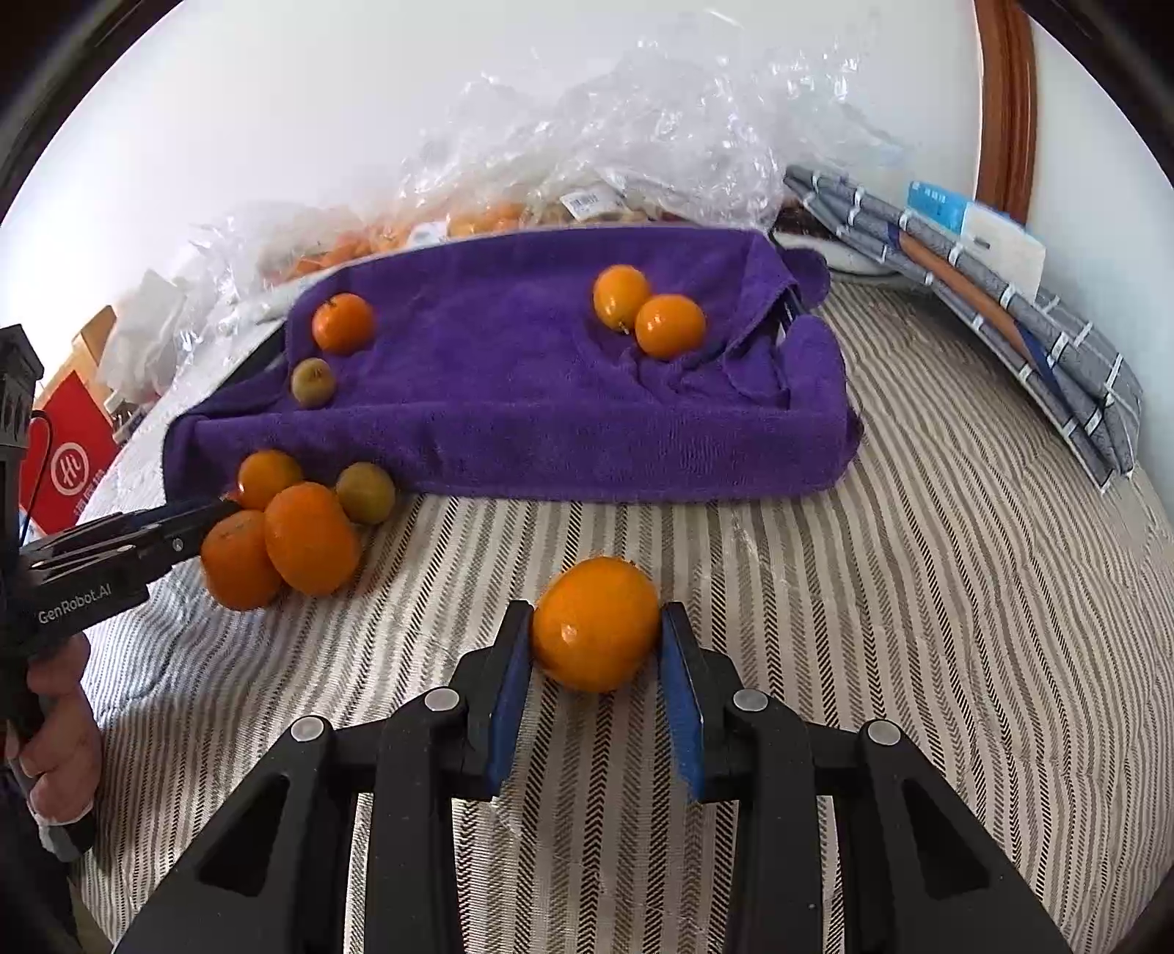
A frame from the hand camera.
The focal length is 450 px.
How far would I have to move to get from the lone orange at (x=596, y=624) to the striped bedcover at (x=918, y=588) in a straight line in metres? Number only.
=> 0.111
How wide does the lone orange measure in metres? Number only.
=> 0.031
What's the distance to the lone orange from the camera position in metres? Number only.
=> 0.101
